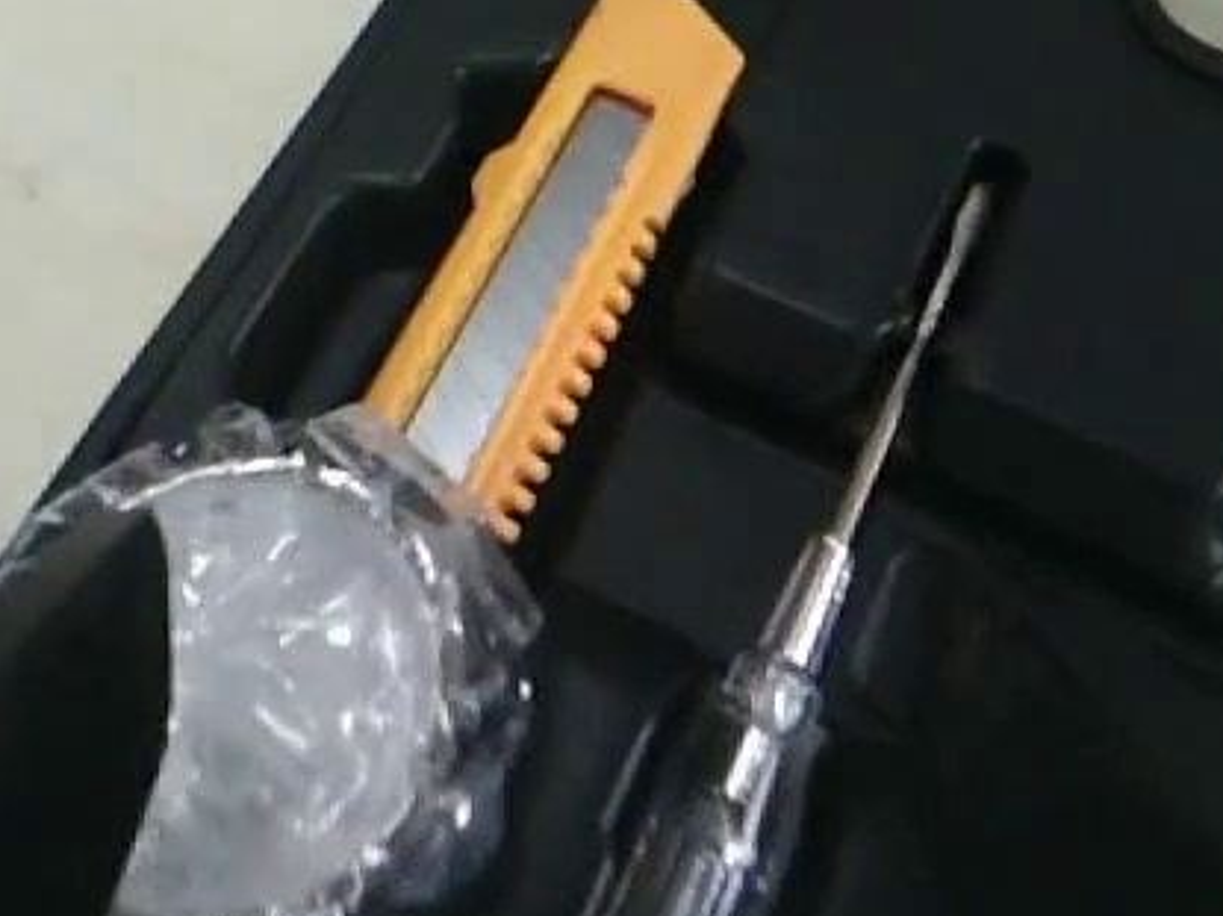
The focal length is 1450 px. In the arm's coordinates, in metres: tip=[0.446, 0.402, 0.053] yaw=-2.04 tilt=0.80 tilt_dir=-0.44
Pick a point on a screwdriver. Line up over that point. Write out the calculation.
Screwdriver: at (679, 905)
Spot straight below the gripper: (527, 750)
Error right in the picture ≈ 0.016 m
Error up in the picture ≈ -0.016 m
Picture right, in the arm's axes = (cos(yaw), sin(yaw)) = (cos(-2.04), sin(-2.04)) = (-0.452, -0.892)
Picture up, in the arm's axes = (-sin(yaw), cos(yaw)) = (0.892, -0.452)
Move = error right · picture right + error up · picture up = 0.016 · (-0.452, -0.892) + (-0.016) · (0.892, -0.452) = (-0.022, -0.007) m
Target = tip + move = (0.446, 0.402) + (-0.022, -0.007) = (0.424, 0.395) m
Distance to move = √((-0.022)² + (-0.007)²) = 0.023 m
Lined up before moving (within 0.02 m)? 0.023 ≥ 0.02, so no
